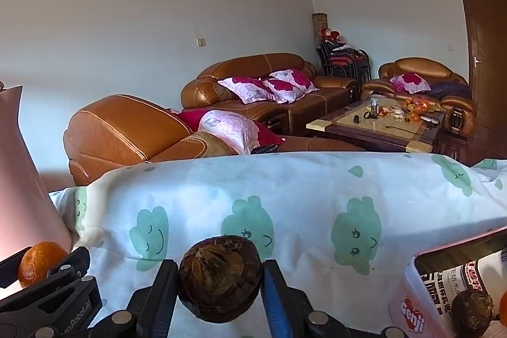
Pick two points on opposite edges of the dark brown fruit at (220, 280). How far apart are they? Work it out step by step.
Physical size ≈ 4.0 cm
Opposite edges: (220, 236), (220, 323)
Apparent size = 323 - 236 = 87 px
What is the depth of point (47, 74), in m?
1.595
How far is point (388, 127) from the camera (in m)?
1.315
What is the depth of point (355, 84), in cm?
294.1
